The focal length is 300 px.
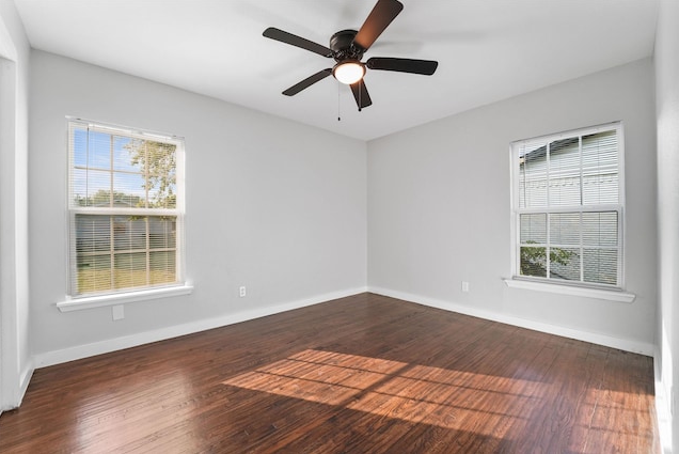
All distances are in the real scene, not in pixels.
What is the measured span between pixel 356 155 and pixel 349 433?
4243 mm

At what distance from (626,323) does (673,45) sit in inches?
98.2

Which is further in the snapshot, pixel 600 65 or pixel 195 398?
pixel 600 65

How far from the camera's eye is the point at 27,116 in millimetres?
2392

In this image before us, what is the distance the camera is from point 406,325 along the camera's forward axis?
3591 millimetres

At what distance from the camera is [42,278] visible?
2542mm

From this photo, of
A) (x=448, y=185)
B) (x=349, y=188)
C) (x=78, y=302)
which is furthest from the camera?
(x=349, y=188)

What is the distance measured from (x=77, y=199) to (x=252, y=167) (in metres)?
1.78

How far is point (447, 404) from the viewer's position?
79.5 inches

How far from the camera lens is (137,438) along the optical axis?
5.57ft

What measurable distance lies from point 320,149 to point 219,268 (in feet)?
7.65

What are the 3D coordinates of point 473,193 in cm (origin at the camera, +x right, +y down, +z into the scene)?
(176, -44, 396)

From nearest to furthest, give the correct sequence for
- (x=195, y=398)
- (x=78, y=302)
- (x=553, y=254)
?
1. (x=195, y=398)
2. (x=78, y=302)
3. (x=553, y=254)

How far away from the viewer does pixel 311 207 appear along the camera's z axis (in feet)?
14.9

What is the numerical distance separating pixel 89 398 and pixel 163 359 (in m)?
0.63

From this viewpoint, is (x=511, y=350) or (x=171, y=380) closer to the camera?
(x=171, y=380)

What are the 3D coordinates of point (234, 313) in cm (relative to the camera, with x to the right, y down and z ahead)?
(-130, 107, 371)

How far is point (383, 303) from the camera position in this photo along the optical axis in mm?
4542

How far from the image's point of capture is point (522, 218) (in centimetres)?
359

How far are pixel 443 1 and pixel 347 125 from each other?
255 centimetres

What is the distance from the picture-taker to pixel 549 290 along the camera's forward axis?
3301mm

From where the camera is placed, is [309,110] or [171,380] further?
[309,110]

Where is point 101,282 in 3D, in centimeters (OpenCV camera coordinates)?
(-228, 53, 287)
